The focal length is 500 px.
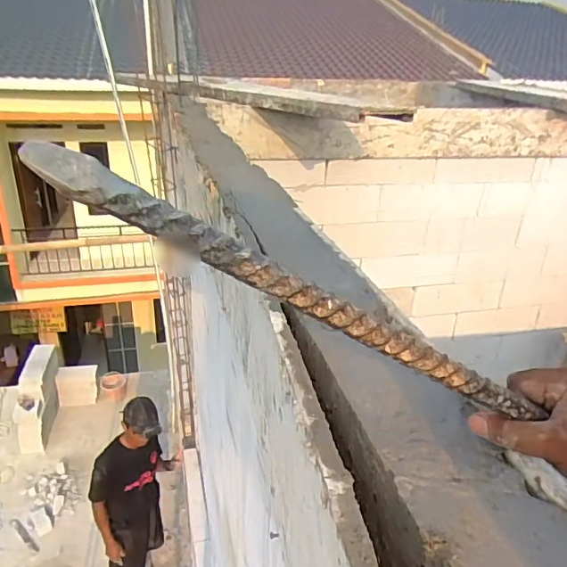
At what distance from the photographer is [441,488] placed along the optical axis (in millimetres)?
305

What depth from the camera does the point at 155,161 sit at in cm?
258.0

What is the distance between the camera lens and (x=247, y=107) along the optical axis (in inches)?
98.43

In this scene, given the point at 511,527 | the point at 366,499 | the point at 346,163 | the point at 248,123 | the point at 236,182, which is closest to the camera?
the point at 511,527

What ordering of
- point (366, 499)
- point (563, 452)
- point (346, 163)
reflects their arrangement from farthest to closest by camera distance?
1. point (346, 163)
2. point (366, 499)
3. point (563, 452)

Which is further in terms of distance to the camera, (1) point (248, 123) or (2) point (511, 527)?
(1) point (248, 123)

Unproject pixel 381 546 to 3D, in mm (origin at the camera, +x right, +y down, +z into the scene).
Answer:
(66, 177, 334)

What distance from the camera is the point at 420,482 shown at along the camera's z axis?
30.9cm

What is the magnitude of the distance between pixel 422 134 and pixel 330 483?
269.9 cm

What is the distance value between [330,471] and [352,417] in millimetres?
65

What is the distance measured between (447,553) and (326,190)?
104.43 inches

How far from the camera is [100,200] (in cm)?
22.7

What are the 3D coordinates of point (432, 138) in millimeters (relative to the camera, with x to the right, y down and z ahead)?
(828, -803, 2755)

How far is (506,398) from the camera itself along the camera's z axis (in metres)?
0.32

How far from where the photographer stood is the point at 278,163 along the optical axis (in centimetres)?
260.3

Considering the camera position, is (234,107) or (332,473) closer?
(332,473)

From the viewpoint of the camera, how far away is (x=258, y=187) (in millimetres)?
1037

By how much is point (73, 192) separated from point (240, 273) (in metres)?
0.09

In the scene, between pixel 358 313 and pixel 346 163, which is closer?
pixel 358 313

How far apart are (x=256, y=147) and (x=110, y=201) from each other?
2.38 m

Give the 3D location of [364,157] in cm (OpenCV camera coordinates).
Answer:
(45.1, -70.4, 277.4)

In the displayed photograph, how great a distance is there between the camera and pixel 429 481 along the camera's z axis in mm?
310

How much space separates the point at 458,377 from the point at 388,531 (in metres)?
0.11
